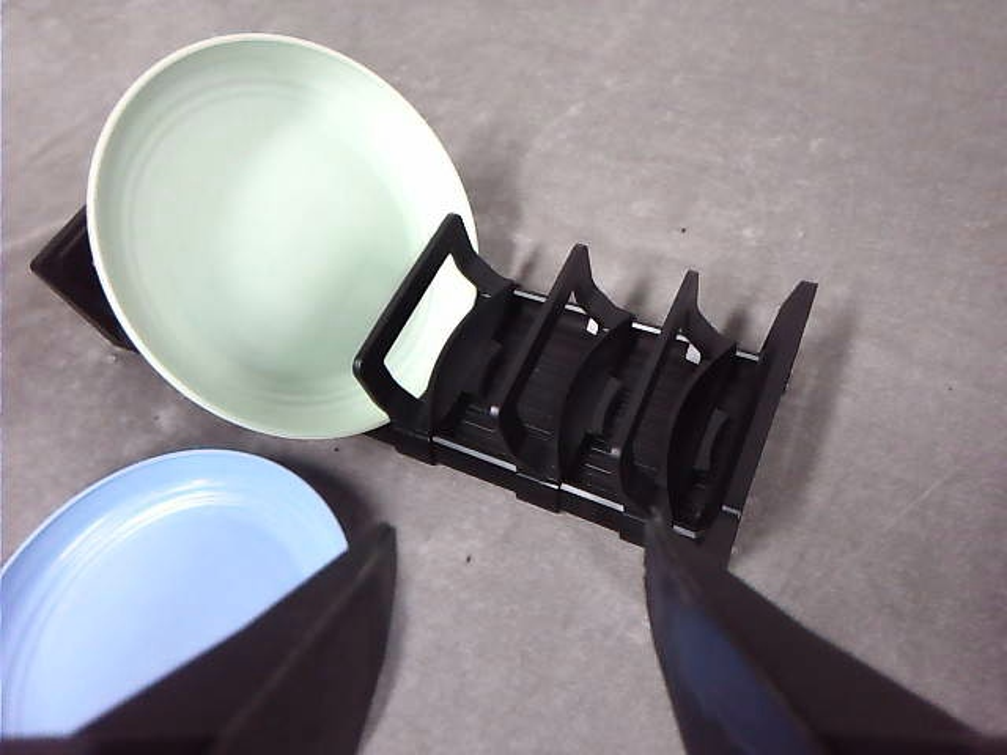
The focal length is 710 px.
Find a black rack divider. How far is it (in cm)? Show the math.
Location: (595, 452)
Edge pixels: (389, 301), (768, 428)
Span in the image = √((768 − 389)² + (428 − 301)²) = 400 px
Real span ≈ 18.3 cm
Distance from the camera = focal length × real span / span in the image = 710 × 18.3 / 400 = 32.5 cm
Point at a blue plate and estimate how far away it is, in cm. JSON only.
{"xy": [177, 549], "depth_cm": 37.5}
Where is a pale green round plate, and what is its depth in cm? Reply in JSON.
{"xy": [271, 189], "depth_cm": 36.7}
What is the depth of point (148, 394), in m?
0.44
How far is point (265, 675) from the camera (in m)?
0.08
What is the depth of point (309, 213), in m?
0.38
